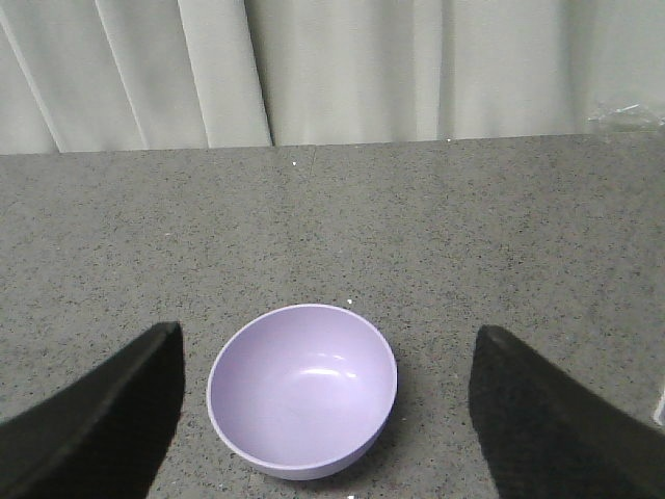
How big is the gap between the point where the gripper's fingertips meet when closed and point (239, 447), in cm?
25.1

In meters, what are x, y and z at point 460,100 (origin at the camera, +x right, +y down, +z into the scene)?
(0.174, -0.180, 0.704)

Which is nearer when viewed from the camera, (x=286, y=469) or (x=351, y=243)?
(x=286, y=469)

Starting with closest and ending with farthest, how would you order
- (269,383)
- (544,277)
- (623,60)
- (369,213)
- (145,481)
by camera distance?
(145,481) → (269,383) → (544,277) → (369,213) → (623,60)

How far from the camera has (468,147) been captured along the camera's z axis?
27.66 inches

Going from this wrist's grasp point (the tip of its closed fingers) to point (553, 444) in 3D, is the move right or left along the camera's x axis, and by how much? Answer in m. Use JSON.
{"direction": "right", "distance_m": 0.035}

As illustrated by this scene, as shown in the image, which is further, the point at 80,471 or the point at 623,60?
the point at 623,60

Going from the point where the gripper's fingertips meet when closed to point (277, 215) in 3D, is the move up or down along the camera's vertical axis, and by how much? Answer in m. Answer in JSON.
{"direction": "up", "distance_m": 0.051}

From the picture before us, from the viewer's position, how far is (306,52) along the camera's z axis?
2.233 ft

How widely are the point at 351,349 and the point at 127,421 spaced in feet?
1.082

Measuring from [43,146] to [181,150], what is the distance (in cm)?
21.6

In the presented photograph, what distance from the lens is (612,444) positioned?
73 millimetres

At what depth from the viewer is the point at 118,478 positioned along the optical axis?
0.277ft

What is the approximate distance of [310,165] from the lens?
69.7 cm

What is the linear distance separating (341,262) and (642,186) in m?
0.362

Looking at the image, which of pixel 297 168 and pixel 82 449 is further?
pixel 297 168

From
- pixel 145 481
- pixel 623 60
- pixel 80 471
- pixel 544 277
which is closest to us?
pixel 80 471

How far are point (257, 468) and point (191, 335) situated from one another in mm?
183

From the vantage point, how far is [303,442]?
1.223 ft

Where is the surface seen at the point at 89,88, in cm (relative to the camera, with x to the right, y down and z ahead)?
(-33.7, -20.1, 72.4)

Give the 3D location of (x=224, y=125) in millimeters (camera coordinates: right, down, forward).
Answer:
(-152, -153, 734)

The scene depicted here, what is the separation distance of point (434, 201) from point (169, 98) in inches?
15.45

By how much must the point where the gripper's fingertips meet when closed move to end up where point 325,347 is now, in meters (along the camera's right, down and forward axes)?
(-0.005, 0.063, 0.297)

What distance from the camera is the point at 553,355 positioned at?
43.0 centimetres

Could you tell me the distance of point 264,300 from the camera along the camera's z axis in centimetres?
50.4

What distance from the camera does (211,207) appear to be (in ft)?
2.097

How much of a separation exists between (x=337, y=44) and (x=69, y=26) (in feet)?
1.142
